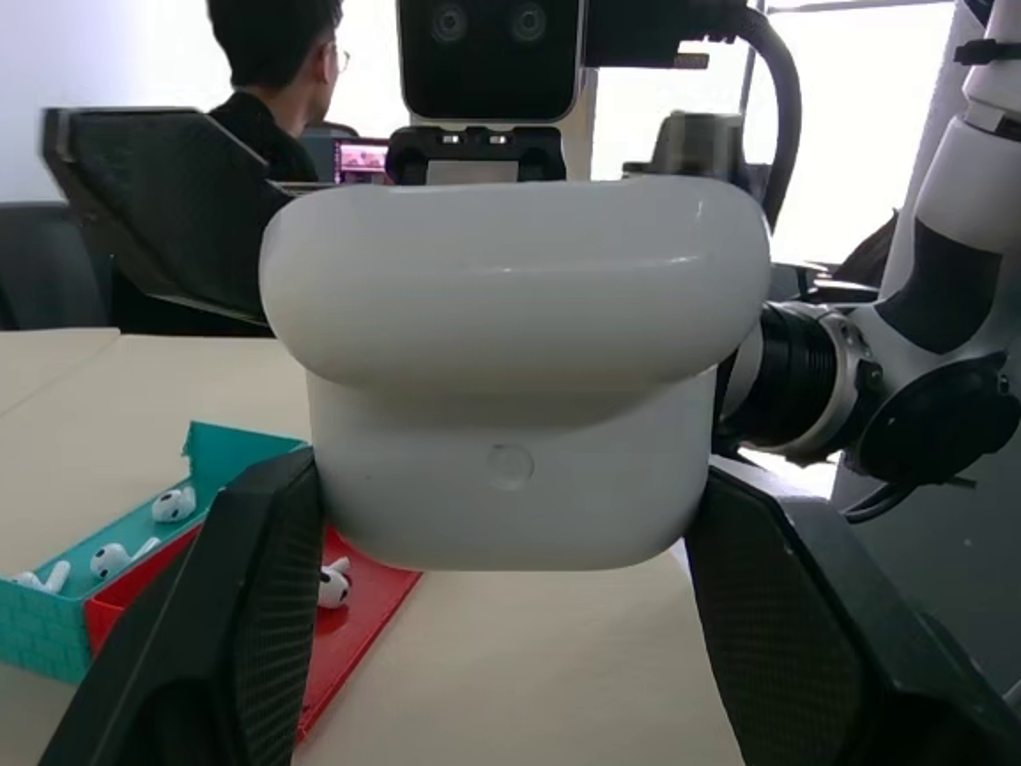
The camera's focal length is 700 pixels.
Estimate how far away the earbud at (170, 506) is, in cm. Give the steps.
Real size ~ 2.1 cm
Endpoints: (153, 510), (195, 502)
Size in pixels = sqrt((195 - 153)**2 + (510 - 502)**2) = 43 px
Distance from the camera = focal length * real size / size in pixels = 700 * 2.1 / 43 = 34.2 cm
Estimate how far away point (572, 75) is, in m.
0.148
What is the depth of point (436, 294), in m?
0.070
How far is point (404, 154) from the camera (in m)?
0.154
